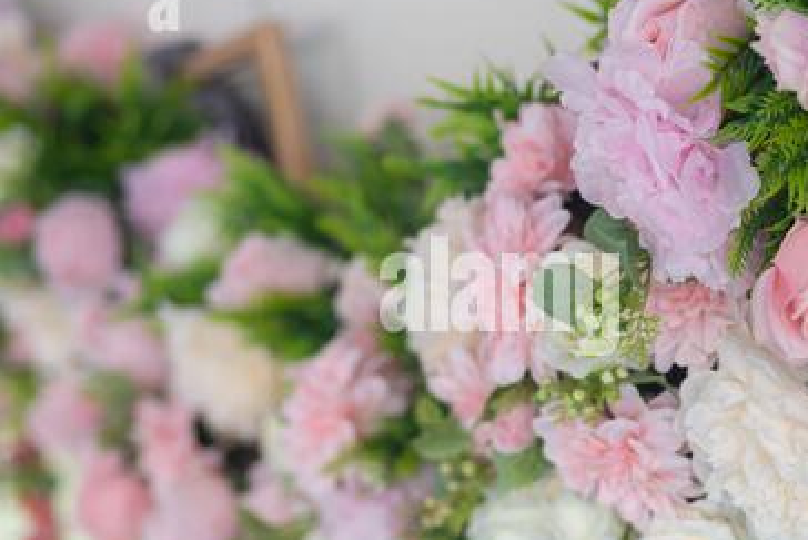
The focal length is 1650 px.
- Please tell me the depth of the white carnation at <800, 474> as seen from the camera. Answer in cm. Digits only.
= 75.9
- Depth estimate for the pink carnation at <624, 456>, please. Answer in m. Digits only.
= 0.826
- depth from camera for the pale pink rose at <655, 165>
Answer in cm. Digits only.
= 71.9
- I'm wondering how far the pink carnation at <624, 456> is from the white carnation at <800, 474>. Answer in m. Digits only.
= 0.101
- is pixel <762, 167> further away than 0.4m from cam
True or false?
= True
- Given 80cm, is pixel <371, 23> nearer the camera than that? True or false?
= False
